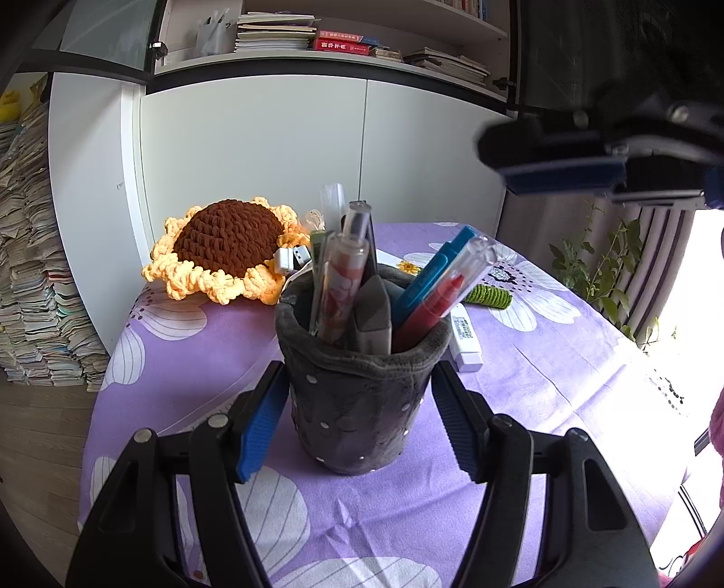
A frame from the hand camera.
Prompt: For this image, determine the depth of the surface at x=138, y=203. [cm]
Response: about 44.0 centimeters

Prompt: Camera-to-surface at x=261, y=435 range, in cm?
Response: about 8.1 centimeters

Prompt: Is the surface at x=505, y=125 at less than 9.6 centimeters from the camera? Return a boolean.
Response: true

Prompt: Camera-to-surface at x=376, y=492 range, in cm?
Response: about 12.6 centimeters

Prompt: Looking at this photo, is the surface at x=382, y=213 farther from the camera than the surface at x=292, y=226? Return a boolean.
Response: true

Prompt: From the surface at x=229, y=362, how far is the surface at x=261, y=435, in cm?
Response: about 14.1 centimeters

Prompt: How far from the camera would you say the surface at x=229, y=362 is, in cm?
Response: about 20.1 centimeters

